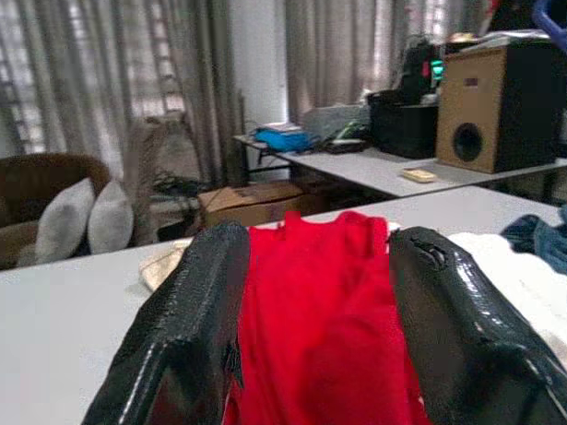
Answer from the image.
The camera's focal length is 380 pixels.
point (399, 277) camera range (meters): 0.093
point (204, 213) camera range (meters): 1.438
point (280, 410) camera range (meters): 0.241
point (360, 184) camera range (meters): 1.034
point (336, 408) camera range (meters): 0.208
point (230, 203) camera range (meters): 1.486
